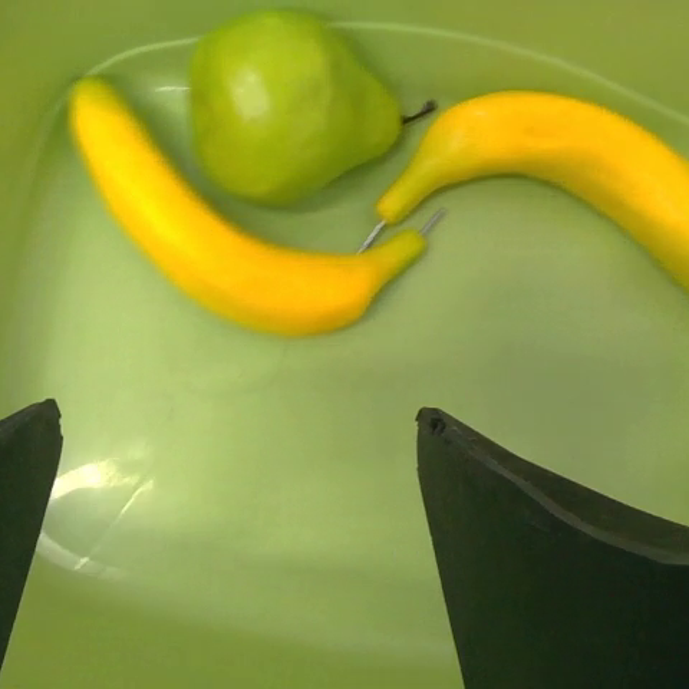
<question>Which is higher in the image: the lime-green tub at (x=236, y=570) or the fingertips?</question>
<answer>The fingertips.</answer>
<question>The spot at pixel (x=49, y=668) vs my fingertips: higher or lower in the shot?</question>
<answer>Lower.</answer>
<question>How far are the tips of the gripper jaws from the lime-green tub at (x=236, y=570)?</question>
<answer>About 134 millimeters.</answer>
